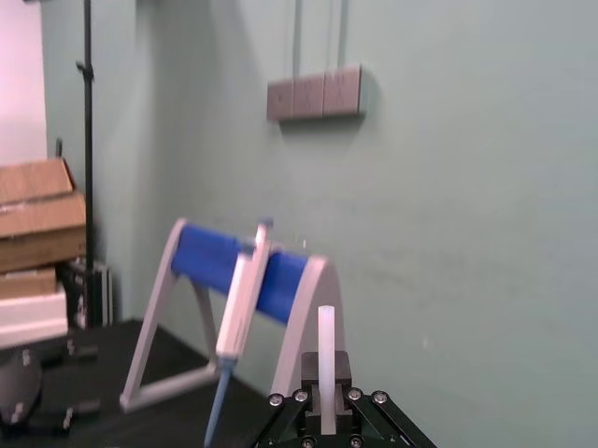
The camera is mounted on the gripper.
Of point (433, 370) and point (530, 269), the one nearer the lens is point (530, 269).
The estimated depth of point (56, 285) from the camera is 1647mm.
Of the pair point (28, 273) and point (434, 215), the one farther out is point (28, 273).
